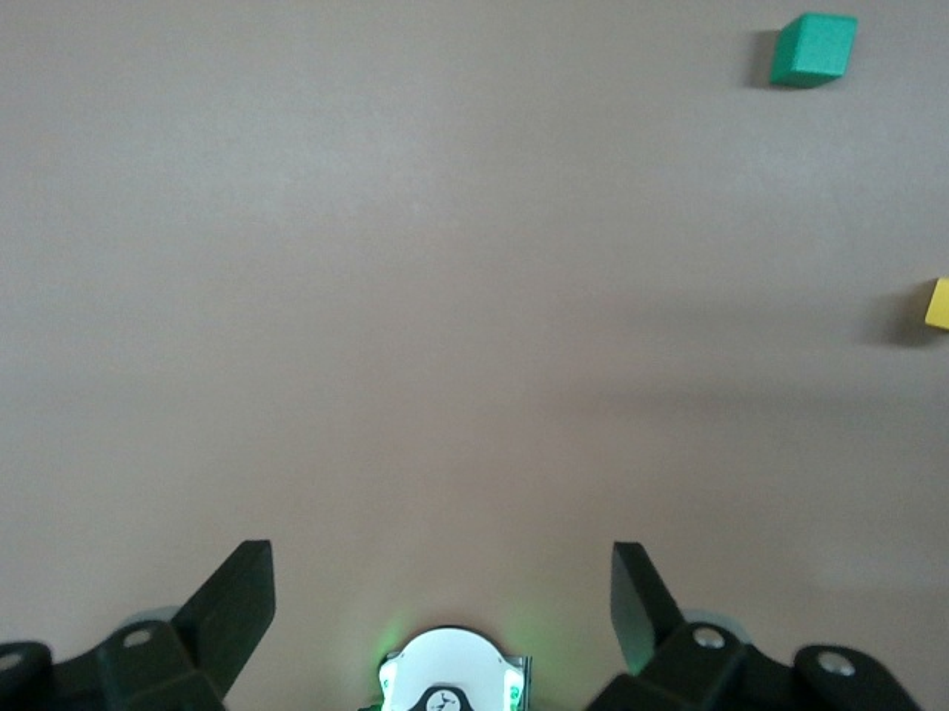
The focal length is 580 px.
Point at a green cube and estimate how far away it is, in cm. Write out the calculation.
Pixel: (814, 49)
Edges: (776, 45), (849, 56)
Span in the image = √((849 - 776)² + (56 - 45)²) = 74 px
Physical span ≈ 6.6 cm
Depth = focal length · physical span / span in the image = 580 · 6.6 / 74 = 51.7 cm
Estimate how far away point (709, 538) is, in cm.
69.6
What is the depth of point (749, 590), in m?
0.708
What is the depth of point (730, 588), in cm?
70.9
